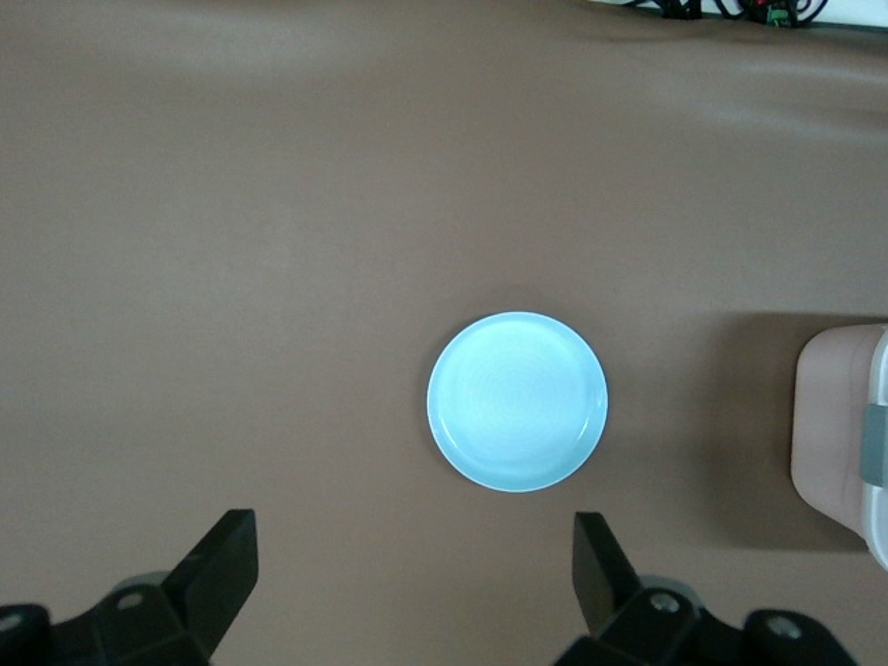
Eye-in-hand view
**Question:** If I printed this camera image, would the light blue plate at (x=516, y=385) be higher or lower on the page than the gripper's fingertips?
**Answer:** Higher

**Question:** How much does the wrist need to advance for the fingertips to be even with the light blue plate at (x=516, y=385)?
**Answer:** 40.3 centimetres

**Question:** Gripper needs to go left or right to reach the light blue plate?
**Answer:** Right

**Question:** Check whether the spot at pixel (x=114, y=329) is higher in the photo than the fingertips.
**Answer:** Yes

